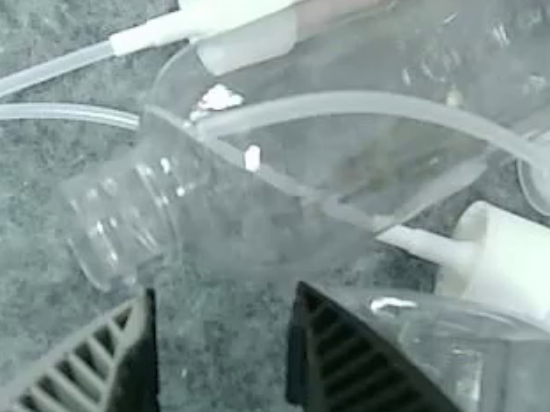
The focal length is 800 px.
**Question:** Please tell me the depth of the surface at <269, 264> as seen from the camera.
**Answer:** 0.169 m.

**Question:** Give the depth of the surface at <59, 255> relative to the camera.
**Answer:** 0.164 m.

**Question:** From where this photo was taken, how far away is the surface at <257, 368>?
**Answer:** 0.171 m.

